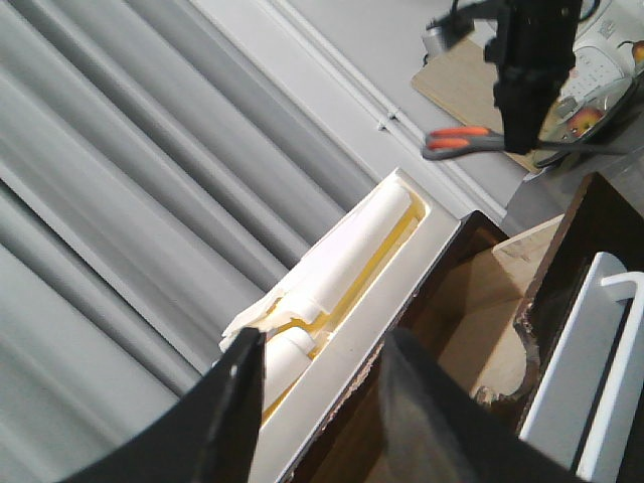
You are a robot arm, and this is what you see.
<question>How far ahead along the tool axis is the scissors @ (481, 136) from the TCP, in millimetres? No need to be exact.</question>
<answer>389 mm.</answer>
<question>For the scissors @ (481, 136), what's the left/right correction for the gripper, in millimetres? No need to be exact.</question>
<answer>Something like 162 mm right.</answer>
